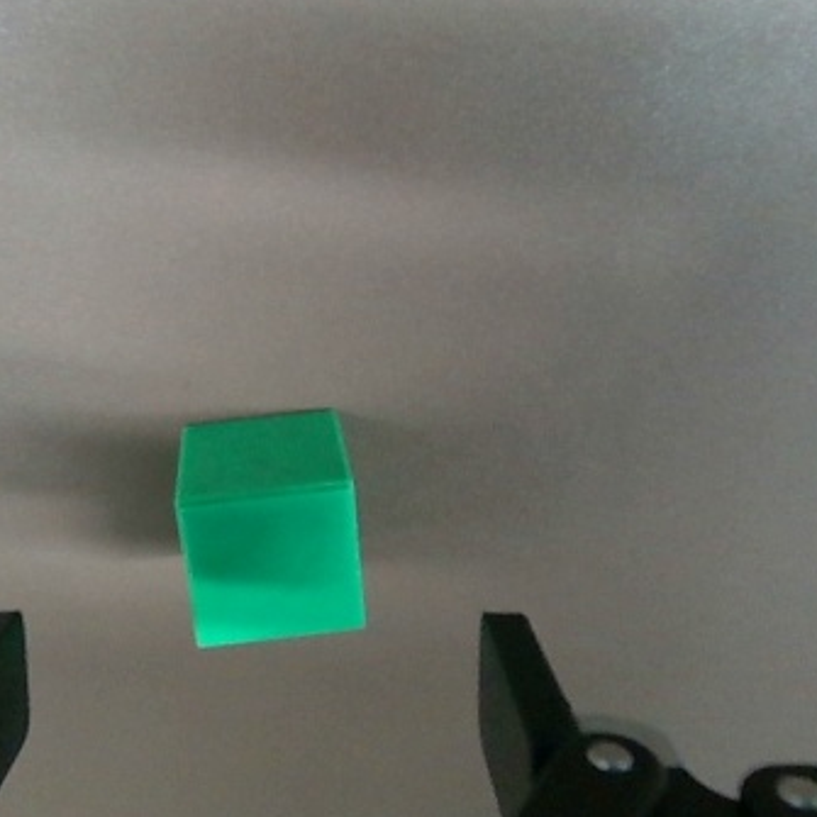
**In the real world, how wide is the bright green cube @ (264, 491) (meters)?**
Roughly 0.032m

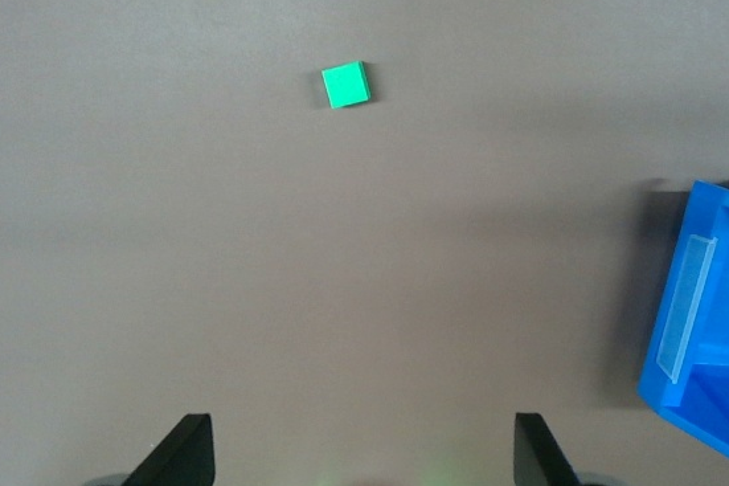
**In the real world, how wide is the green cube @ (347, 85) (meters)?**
Roughly 0.038m

